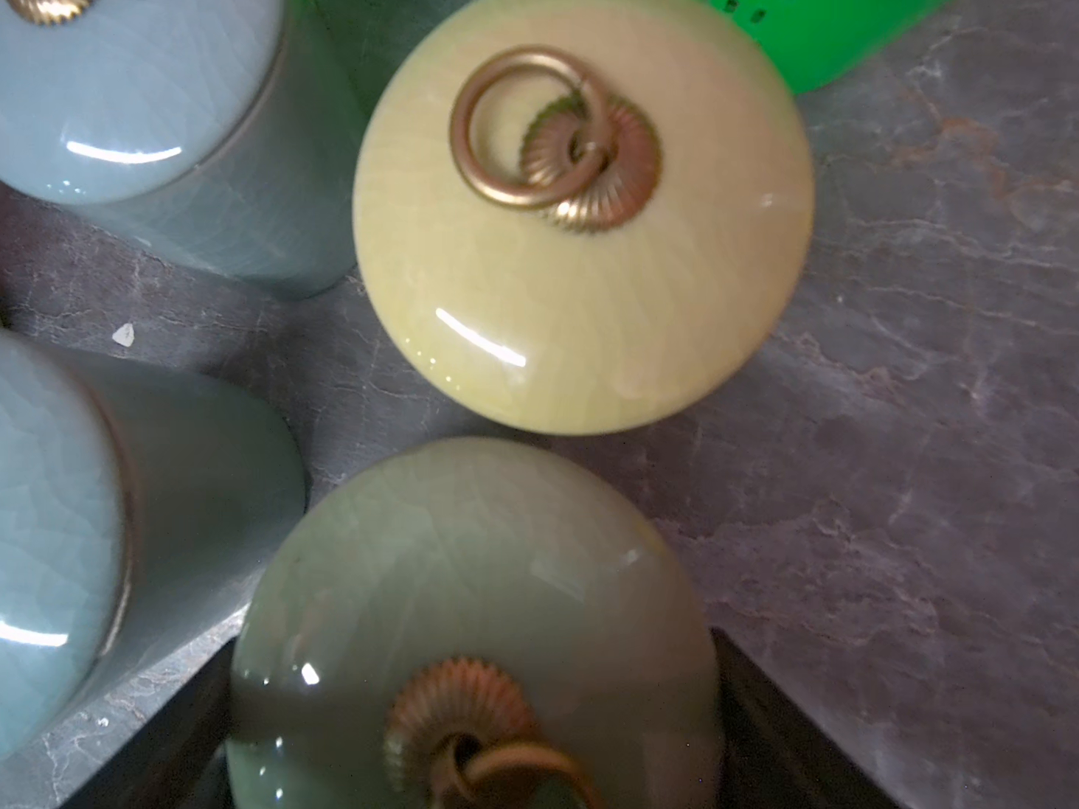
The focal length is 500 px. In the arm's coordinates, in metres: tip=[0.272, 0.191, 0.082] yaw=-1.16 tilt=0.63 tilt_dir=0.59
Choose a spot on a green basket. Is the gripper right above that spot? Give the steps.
Green basket: at (819, 5)
Where the gripper would land: (470, 665)
Offset right in the image ≈ 0.081 m
Offset up in the image ≈ 0.137 m
Image right, in the arm's axes = (cos(yaw), sin(yaw)) = (cos(-1.16), sin(-1.16)) = (0.399, -0.917)
Image up, in the arm's axes = (-sin(yaw), cos(yaw)) = (0.917, 0.399)
Move = offset right * image right + offset up * image up = 0.081 * (0.399, -0.917) + 0.137 * (0.917, 0.399) = (0.158, -0.020) m
New position = tip + move = (0.272, 0.191) + (0.158, -0.020) = (0.430, 0.171) m
Distance to move = sqrt(0.158^2 + (-0.020)^2) = 0.159 m
Lined up (within 0.02 m)? 0.159 >= 0.02, so no
